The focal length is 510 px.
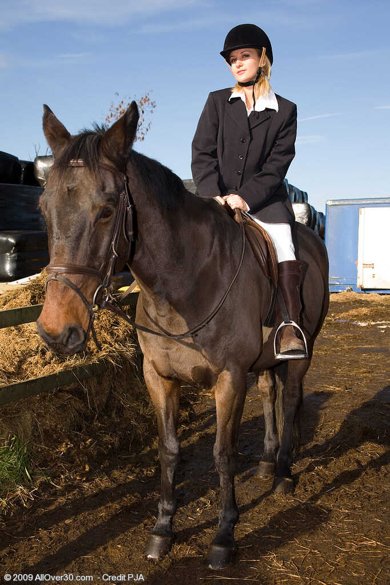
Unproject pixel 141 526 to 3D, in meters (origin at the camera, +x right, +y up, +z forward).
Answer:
(-0.37, -1.62, 3.51)

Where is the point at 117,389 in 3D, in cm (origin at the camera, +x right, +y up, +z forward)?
(-83, -105, 547)

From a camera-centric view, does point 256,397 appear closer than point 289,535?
No

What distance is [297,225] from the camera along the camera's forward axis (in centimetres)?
463

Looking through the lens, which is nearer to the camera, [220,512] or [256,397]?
[220,512]

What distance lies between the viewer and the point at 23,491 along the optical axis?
153 inches

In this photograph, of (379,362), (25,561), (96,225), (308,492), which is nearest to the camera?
(96,225)

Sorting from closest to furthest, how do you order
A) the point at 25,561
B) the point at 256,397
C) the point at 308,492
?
the point at 25,561
the point at 308,492
the point at 256,397

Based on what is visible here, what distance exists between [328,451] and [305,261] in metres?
1.90

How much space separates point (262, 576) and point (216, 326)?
4.85 feet

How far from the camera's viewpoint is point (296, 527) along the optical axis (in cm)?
351

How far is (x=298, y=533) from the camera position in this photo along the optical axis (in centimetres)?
343

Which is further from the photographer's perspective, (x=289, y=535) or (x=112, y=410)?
(x=112, y=410)

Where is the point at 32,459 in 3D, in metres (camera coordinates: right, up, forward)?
(-1.37, -1.41, 4.27)

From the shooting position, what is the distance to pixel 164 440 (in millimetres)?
3328

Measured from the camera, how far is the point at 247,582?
9.51 feet

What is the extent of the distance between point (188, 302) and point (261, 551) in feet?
5.46

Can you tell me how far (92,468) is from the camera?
4.40 metres

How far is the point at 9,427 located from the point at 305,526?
2467mm

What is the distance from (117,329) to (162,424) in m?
2.28

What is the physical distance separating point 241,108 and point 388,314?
10.3m

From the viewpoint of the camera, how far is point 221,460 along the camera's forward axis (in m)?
3.14

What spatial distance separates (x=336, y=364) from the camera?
8.17 metres
